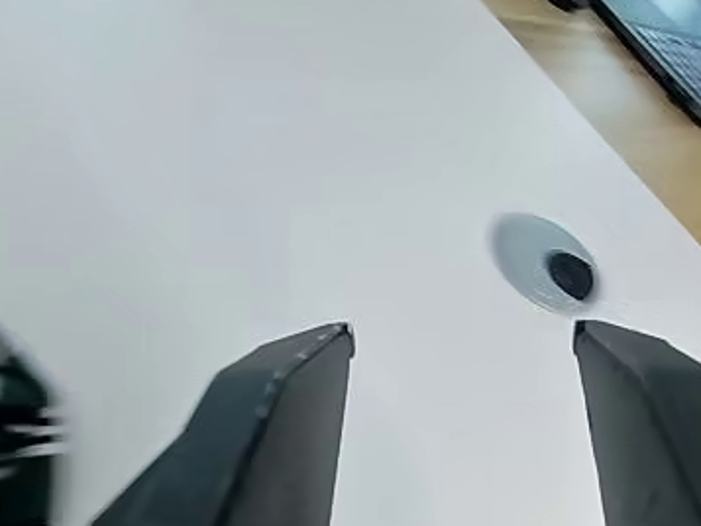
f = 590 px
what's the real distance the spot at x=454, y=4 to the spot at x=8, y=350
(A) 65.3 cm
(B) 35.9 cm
B
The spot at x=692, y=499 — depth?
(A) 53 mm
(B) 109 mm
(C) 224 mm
A
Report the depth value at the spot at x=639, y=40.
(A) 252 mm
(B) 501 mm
B
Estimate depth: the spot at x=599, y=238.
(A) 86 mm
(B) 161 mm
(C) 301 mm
C
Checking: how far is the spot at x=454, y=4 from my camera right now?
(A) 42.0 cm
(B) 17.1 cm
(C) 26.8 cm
A
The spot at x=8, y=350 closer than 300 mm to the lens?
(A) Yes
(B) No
A
